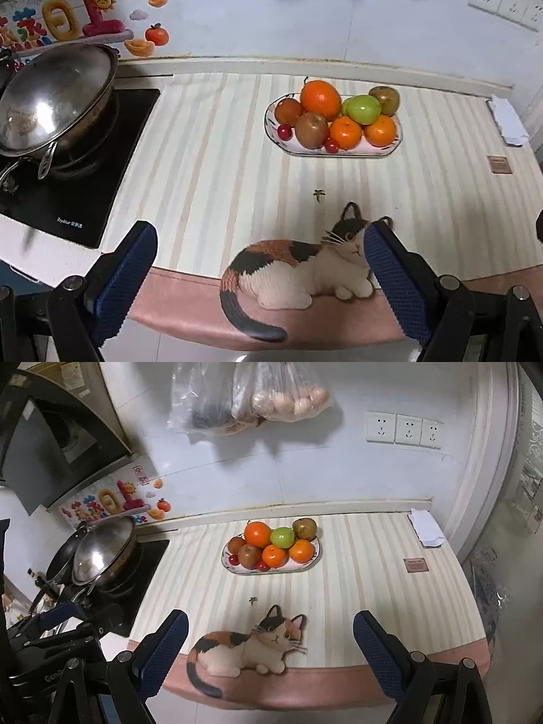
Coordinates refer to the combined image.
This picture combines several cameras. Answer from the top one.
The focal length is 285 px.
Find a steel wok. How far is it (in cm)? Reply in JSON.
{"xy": [58, 103], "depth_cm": 41.1}
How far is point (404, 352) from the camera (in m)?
0.826
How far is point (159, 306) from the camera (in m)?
0.361
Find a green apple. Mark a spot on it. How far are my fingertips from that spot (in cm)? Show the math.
Where the fingertips would meet: at (258, 218), depth: about 13.1 cm
Green apple: at (364, 109), depth: about 46.8 cm
Ahead = object depth - fingertip depth = 46.8 - 13.1 = 33.7 cm
Right of the fingertips: about 18.4 cm
Down from the fingertips: about -9.5 cm
Straight-line distance = sqrt(ahead^2 + right^2 + down^2) = sqrt(33.7^2 + 18.4^2 + (-9.5)^2) = 39.6 cm
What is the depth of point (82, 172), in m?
0.501
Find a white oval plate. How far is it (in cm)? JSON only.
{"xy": [389, 149], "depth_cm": 49.8}
